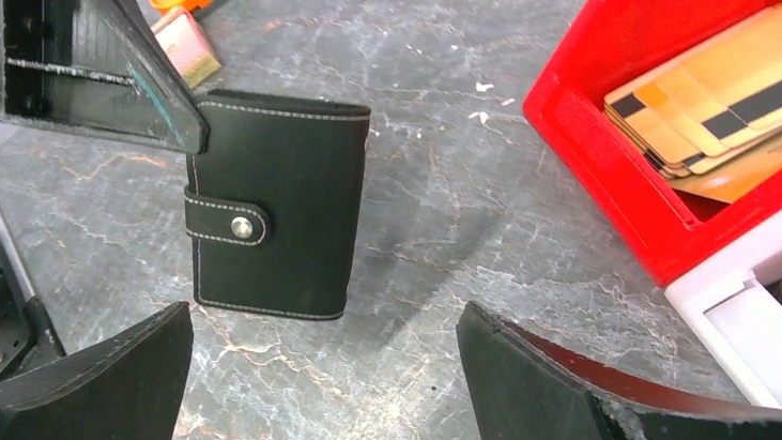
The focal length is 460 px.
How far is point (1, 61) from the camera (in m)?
0.17
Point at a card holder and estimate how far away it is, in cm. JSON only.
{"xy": [273, 192], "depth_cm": 19.6}
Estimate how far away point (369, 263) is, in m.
0.29
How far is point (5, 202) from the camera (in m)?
0.52
